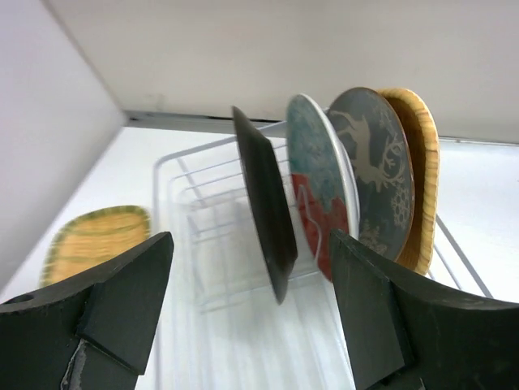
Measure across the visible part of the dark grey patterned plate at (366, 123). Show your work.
True span ≈ 17.8 cm
Edge pixels: (356, 88), (399, 254)
Span in the image = sqrt((399 - 356)^2 + (254 - 88)^2) = 171 px
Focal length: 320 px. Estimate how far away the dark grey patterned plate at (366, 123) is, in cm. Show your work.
Distance = focal length * true span / span in the image = 320 * 17.8 / 171 = 33.3 cm
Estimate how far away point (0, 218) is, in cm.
52.5
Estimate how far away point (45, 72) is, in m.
0.555
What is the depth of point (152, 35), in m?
0.538
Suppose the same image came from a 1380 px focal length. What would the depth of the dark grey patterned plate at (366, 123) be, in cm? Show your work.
Distance = focal length * true span / span in the image = 1380 * 17.8 / 171 = 143.6 cm
